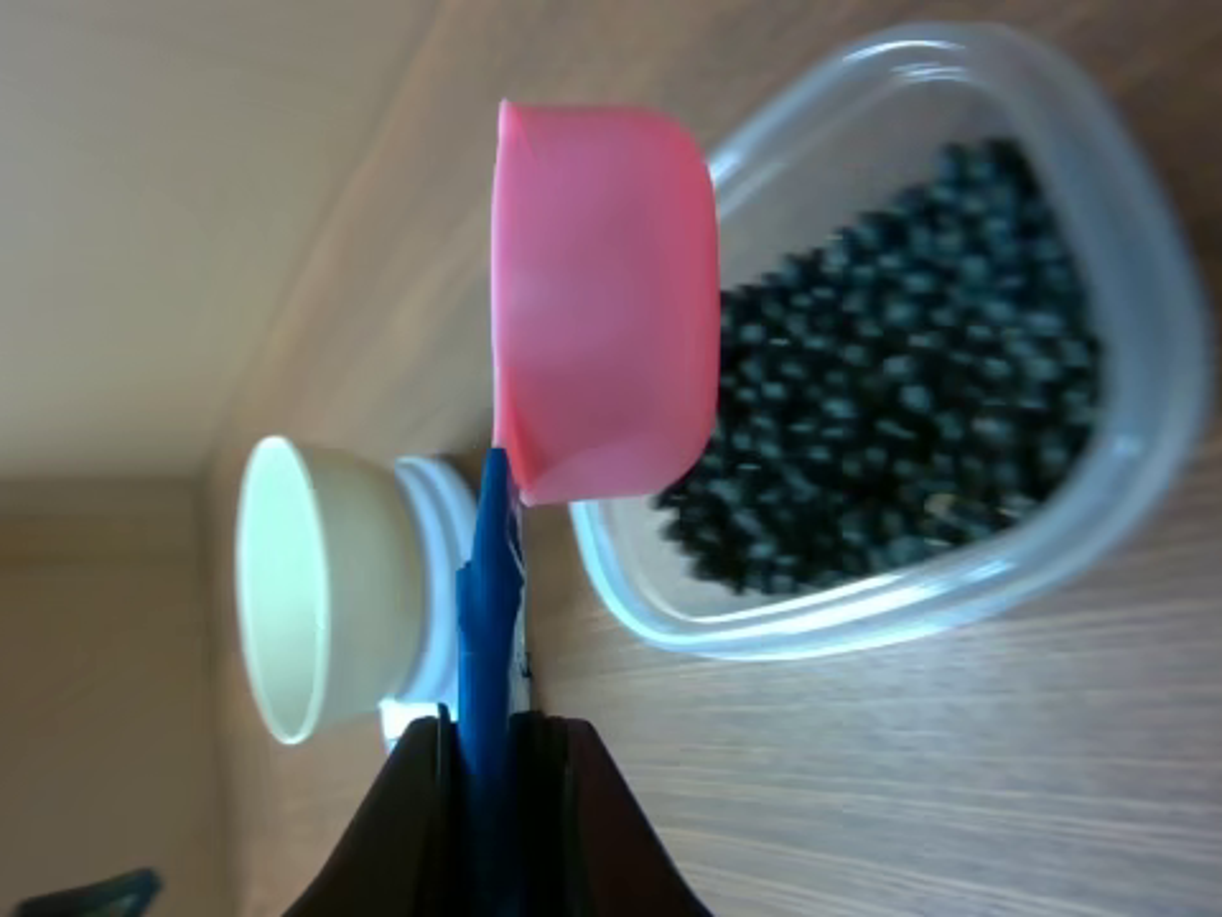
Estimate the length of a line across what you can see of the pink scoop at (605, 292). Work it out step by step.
True size: about 6.1 cm
Endpoints: (605, 108), (605, 497)
Size in pixels = 497 - 108 = 389 px
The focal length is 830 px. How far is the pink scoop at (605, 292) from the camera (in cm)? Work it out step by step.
Depth = focal length * true size / size in pixels = 830 * 6.1 / 389 = 13.0 cm
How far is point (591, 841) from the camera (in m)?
0.07
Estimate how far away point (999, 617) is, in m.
0.22
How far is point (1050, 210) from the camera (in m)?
0.18
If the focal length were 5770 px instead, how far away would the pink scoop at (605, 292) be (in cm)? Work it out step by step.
Depth = focal length * true size / size in pixels = 5770 * 6.1 / 389 = 90.5 cm
